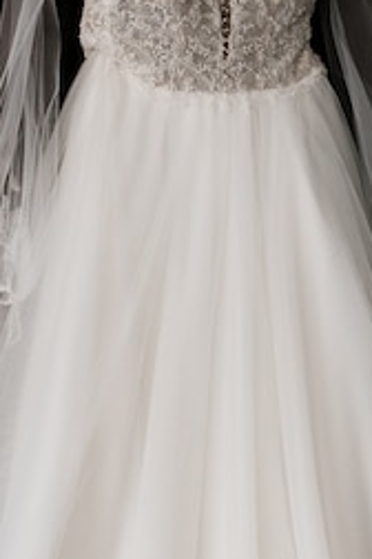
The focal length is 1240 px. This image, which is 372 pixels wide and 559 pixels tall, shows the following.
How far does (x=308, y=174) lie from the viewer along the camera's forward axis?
1.89 meters

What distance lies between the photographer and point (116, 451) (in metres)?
1.79

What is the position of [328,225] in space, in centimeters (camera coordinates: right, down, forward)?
(21, -8, 188)

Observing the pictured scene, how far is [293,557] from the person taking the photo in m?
1.80

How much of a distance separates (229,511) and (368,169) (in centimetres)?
60

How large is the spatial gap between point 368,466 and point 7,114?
29.4 inches

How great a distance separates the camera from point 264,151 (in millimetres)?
1902

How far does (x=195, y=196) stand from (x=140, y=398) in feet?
1.02

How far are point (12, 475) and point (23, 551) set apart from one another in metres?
0.11

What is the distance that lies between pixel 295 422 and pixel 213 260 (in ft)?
0.87

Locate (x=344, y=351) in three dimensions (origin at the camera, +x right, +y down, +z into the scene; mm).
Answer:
(236, 108, 1851)

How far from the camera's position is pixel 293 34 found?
6.39 ft

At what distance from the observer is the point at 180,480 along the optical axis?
1.77m

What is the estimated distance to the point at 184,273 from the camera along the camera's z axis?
71.9 inches

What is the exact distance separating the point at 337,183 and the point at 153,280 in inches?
12.9

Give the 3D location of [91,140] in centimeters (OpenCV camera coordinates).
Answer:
(-14, -20, 186)

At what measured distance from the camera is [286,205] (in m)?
1.88

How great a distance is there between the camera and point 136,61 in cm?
188
